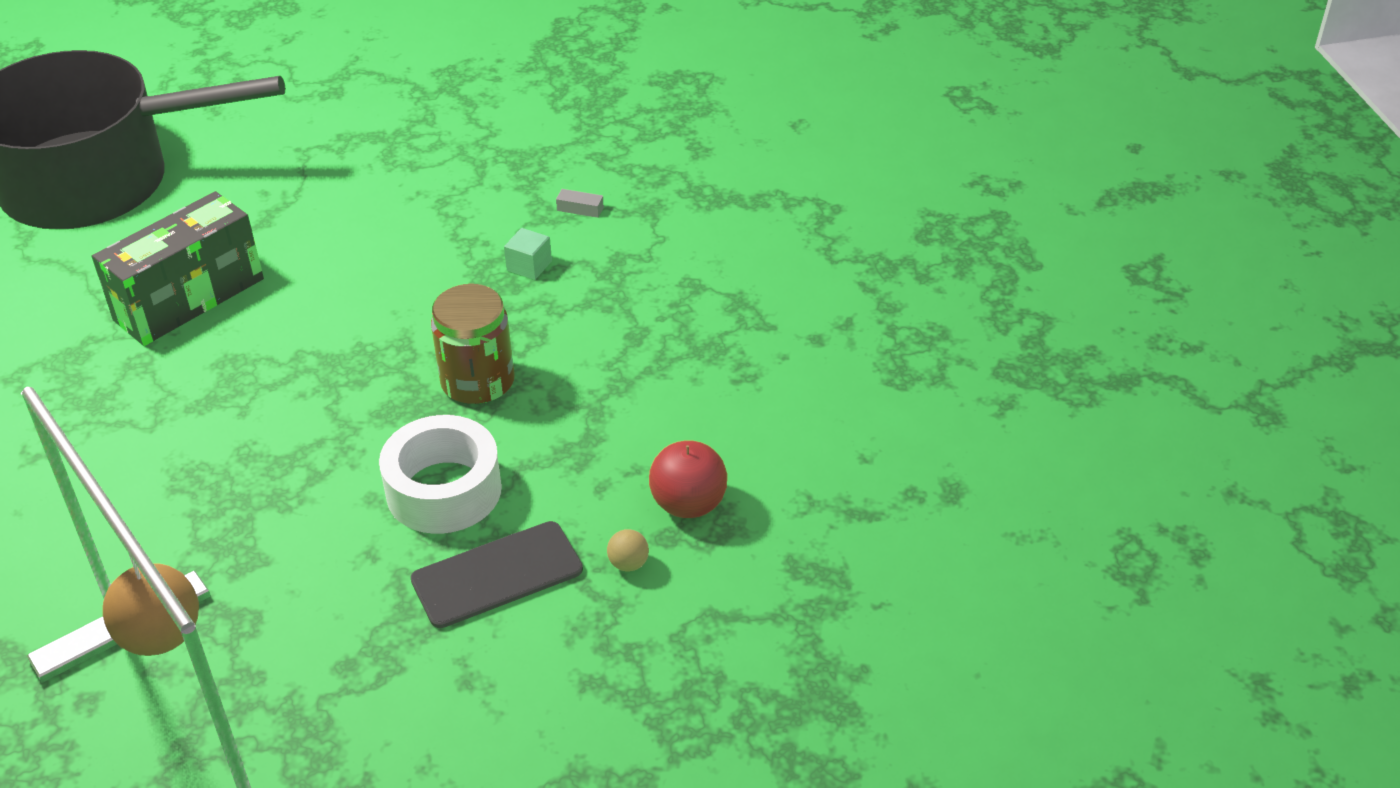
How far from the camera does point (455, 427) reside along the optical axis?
162.2 cm

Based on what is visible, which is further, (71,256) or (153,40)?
(153,40)

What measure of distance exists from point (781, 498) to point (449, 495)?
31.6 centimetres

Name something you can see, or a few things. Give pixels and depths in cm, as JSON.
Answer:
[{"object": "ball", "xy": [146, 613], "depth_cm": 122.6}, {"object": "box", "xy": [178, 267], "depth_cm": 176.4}]

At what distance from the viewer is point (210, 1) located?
2290mm

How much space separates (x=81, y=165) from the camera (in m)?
1.878

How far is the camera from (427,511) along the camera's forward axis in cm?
156.7

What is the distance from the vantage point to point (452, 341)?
1654 millimetres

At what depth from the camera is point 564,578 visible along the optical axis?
153.9 cm

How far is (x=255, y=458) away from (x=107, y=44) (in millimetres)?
834

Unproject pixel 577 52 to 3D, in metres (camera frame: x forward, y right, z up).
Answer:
(2.189, -0.160, 0.445)

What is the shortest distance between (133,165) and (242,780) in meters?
0.923

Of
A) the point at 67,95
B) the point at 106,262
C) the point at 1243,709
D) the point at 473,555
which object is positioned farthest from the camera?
the point at 67,95

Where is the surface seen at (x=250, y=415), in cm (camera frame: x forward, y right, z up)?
(170.6, -45.6, -2.2)

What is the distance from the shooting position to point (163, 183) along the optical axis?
78.41 inches

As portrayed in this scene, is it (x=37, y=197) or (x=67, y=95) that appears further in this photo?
(x=67, y=95)

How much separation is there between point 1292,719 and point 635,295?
802mm

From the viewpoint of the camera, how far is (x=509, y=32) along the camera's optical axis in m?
2.226
